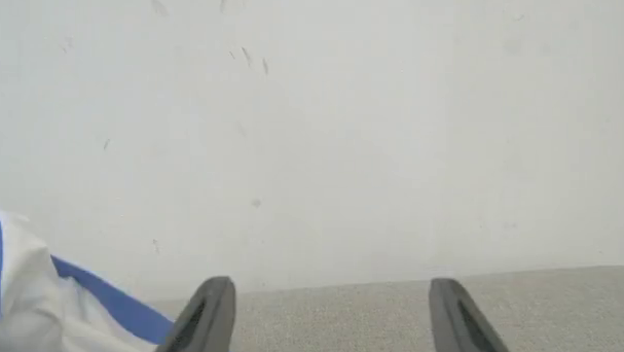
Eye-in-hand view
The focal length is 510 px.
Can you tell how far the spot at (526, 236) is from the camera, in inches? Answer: 24.1 in.
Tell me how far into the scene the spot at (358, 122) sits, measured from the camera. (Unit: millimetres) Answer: 573 mm.
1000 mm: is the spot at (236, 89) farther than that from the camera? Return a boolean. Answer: False
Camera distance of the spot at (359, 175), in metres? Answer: 0.588 m.
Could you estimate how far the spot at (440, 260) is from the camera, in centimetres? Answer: 61.9 cm.
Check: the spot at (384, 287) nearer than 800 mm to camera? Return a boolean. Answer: True
